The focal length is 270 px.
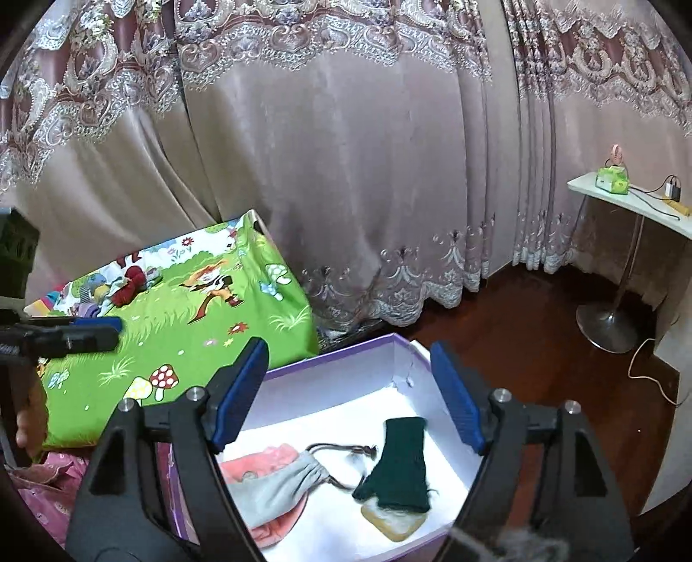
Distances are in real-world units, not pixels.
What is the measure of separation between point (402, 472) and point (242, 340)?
29.2cm

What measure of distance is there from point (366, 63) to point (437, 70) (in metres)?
0.258

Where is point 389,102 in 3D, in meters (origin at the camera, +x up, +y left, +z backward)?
(0.504, -0.122, -0.677)

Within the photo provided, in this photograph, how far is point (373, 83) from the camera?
63.9cm

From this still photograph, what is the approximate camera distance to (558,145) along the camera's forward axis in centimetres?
92.4

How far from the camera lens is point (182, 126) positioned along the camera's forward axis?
0.556 metres

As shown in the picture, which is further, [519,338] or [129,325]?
[519,338]

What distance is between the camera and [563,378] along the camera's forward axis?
2.472 feet

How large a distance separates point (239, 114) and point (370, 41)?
1.463 feet

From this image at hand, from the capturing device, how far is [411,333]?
115.7 centimetres

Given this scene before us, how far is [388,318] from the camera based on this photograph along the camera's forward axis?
1.095 m

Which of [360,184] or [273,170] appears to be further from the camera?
[360,184]

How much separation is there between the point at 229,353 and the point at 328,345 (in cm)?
74.4

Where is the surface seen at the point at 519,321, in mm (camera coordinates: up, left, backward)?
(-251, -831, -1089)

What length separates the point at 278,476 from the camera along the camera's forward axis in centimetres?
24.2

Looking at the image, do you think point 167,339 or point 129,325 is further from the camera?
point 129,325

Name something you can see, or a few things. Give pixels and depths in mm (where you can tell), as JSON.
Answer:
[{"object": "box", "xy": [346, 359], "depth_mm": 330}, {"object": "dark wooden floor", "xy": [519, 346], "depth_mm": 969}, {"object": "pink cloth", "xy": [264, 465], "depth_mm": 259}, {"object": "white pedestal side table", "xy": [626, 202]}, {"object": "green cartoon-print mat", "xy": [186, 311], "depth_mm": 460}]

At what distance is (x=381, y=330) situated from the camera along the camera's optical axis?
1.156 meters
